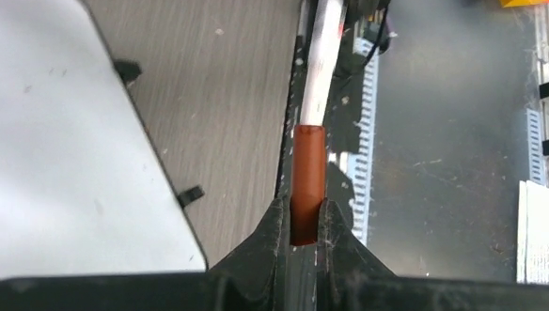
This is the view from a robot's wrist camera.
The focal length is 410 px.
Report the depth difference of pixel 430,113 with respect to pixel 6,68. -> by 32.4 centimeters
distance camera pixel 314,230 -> It's about 10.7 centimeters away.
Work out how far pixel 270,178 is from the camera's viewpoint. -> I'd estimate 47.6 centimeters.
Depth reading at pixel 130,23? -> That's 44.7 centimeters.
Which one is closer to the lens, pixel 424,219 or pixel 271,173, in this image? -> The nearer one is pixel 271,173.
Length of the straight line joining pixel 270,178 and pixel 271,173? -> About 0.6 centimeters, straight-line.
